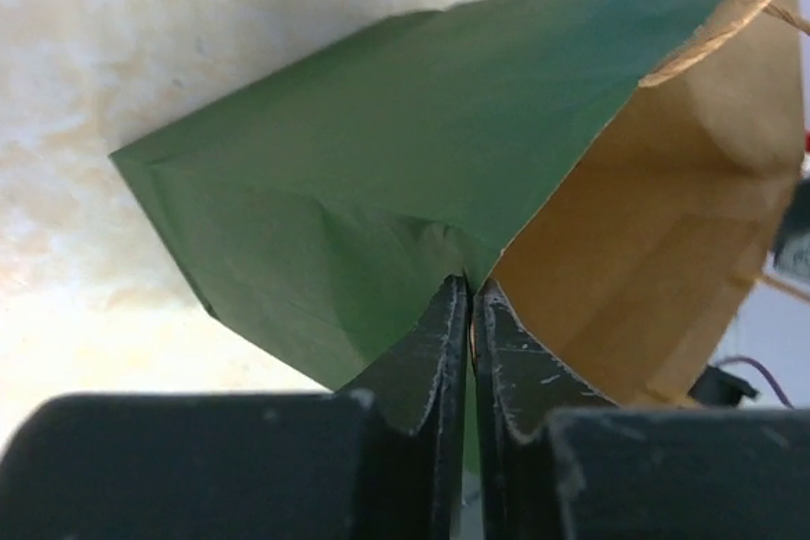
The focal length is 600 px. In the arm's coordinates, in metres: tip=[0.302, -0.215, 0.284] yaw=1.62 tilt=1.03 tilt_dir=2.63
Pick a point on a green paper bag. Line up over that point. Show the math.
Green paper bag: pixel (458, 146)
Where the gripper would land: (399, 272)
Gap right in the picture ≈ 0.017 m
Gap up in the picture ≈ 0.036 m
Picture right, in the arm's axes = (cos(yaw), sin(yaw)) = (cos(1.62), sin(1.62)) = (-0.049, 0.999)
Picture up, in the arm's axes = (-sin(yaw), cos(yaw)) = (-0.999, -0.049)
Move = gap right × picture right + gap up × picture up = 0.017 × (-0.049, 0.999) + 0.036 × (-0.999, -0.049) = (-0.037, 0.015) m
Goal = tip + move = (0.302, -0.215) + (-0.037, 0.015) = (0.265, -0.200) m
Length of the move = √((-0.037)² + 0.015²) = 0.040 m
Lined up before the move (within 0.02 m)? 0.040 ≥ 0.02, so no
